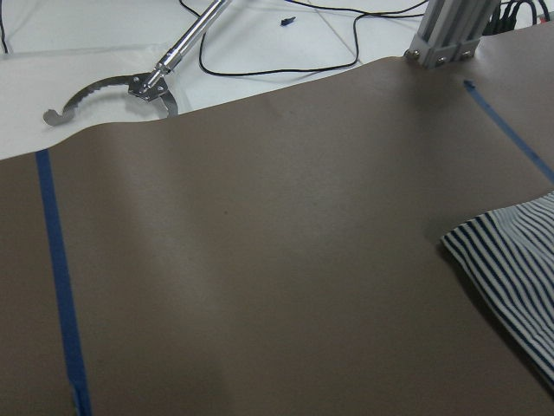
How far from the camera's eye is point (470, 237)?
0.31 metres

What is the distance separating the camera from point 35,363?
242mm

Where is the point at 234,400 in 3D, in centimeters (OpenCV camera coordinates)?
(-2.6, 11.4, 24.2)

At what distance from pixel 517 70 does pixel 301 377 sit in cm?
41.4

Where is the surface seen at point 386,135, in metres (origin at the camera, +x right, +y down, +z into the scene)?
(0.102, -0.070, 0.375)

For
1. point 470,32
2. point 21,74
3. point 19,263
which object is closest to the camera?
point 19,263

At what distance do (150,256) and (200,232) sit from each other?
0.04 meters

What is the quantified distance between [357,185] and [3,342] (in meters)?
0.27

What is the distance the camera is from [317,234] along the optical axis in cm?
31.0

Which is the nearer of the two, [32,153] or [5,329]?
[5,329]

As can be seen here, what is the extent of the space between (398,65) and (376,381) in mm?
325

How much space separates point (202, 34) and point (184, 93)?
0.352 feet

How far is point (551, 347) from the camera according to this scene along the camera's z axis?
275 mm

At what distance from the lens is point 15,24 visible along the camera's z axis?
1.903 ft

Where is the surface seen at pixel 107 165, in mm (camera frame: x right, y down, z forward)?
(-138, -36, 327)

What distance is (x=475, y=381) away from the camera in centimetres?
26.0

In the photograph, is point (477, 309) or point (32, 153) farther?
point (32, 153)

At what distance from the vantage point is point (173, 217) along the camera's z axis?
307 mm

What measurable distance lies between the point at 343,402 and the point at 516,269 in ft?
0.55

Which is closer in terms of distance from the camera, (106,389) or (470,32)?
(106,389)

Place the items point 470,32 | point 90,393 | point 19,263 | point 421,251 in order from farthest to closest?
point 470,32 → point 421,251 → point 19,263 → point 90,393

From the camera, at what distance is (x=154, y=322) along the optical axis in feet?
0.86

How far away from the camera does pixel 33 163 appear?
0.32 m
